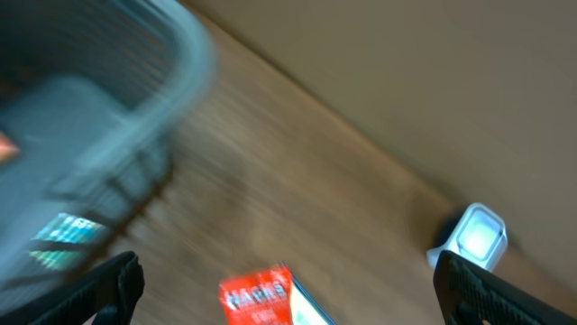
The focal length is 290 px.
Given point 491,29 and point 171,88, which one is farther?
point 491,29

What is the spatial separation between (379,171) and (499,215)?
26.3 centimetres

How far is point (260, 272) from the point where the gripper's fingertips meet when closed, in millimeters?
403

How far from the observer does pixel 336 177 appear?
1.857 feet

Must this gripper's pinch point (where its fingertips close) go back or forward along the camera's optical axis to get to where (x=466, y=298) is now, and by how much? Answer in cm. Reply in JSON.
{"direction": "back", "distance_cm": 1.7}

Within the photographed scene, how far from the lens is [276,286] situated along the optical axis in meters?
0.43

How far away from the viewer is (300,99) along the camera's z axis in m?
0.60

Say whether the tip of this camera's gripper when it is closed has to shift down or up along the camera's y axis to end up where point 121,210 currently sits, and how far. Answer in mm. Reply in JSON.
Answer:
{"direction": "down", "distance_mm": 32}

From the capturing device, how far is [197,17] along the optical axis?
596mm

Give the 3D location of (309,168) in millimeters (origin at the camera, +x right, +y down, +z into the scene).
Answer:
(39, 9, 556)

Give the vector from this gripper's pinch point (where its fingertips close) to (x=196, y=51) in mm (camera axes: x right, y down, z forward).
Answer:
(-75, -125, 143)

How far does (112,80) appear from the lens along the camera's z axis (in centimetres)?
41.3

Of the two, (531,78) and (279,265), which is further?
(279,265)

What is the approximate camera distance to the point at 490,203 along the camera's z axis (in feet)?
1.91

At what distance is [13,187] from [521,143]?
0.73 meters

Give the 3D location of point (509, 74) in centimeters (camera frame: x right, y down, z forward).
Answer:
(28.8, -11.6, 37.8)

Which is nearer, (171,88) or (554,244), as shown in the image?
(171,88)

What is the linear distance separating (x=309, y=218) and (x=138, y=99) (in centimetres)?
33.2

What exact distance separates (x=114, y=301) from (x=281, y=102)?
1.740 feet

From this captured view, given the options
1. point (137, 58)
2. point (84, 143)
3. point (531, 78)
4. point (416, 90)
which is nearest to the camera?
point (137, 58)

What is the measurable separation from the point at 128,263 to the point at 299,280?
434 millimetres

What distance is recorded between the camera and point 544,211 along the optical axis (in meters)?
0.53

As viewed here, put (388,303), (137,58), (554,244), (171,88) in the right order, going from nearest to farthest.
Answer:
(171,88)
(137,58)
(388,303)
(554,244)

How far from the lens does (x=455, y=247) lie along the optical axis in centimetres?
51.6

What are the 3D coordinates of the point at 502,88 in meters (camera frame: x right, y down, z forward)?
(0.293, -0.103, 0.398)

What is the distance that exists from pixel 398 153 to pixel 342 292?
305 millimetres

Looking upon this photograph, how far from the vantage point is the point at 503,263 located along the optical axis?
611mm
